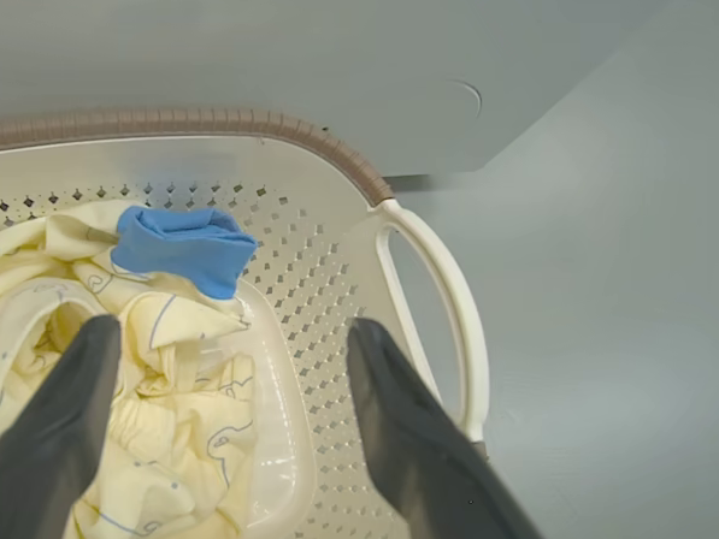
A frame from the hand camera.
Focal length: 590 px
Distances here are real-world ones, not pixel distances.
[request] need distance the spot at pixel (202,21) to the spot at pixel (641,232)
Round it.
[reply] approximately 44 centimetres
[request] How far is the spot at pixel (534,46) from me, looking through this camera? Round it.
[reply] approximately 32 centimetres
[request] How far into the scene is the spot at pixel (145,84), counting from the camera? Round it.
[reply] approximately 25 centimetres
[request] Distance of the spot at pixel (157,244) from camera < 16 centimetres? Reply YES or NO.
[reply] NO
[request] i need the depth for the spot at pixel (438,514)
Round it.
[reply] approximately 8 centimetres
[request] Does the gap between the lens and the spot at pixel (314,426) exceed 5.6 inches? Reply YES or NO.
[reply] YES
